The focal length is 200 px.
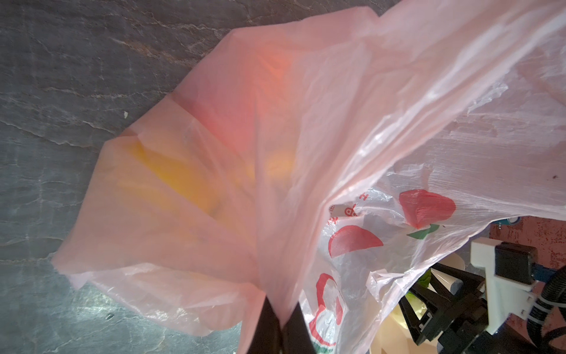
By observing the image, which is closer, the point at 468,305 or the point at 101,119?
the point at 101,119

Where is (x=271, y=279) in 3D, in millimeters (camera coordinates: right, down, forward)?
(-4, 43, 88)

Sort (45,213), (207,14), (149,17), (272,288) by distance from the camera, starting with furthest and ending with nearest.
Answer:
(207,14), (149,17), (45,213), (272,288)

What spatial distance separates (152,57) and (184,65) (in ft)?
0.096

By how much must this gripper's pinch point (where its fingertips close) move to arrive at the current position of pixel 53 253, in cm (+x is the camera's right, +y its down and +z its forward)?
(-19.7, 1.2, 7.9)

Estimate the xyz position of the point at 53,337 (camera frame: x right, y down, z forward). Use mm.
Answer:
(-198, 132, 173)

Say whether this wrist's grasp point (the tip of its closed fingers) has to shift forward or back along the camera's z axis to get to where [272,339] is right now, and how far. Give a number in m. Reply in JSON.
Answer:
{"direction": "back", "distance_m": 0.032}

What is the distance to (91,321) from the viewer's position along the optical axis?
184mm

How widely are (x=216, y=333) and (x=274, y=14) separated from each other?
0.380m

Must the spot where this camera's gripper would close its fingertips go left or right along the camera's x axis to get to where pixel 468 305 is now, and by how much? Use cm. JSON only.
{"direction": "right", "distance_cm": 21.8}

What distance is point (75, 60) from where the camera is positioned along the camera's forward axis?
17.9cm

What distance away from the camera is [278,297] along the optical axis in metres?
0.076

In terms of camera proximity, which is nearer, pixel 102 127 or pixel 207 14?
pixel 102 127

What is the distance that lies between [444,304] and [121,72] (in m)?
0.428

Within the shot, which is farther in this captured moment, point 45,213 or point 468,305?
point 468,305

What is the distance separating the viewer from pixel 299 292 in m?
0.080

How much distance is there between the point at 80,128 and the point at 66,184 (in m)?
0.049

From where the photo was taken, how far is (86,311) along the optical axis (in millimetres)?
183

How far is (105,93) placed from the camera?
189 mm

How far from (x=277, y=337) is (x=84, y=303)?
22.3 centimetres

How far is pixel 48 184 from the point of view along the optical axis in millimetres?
172

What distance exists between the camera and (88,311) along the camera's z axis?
0.602 ft

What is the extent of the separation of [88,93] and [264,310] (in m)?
0.235

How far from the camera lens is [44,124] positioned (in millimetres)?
170

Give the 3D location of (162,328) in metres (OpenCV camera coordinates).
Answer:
(-0.125, 0.150, 0.209)

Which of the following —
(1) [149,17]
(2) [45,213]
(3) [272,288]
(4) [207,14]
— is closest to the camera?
(3) [272,288]

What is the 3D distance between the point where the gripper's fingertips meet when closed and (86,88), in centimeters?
23.5
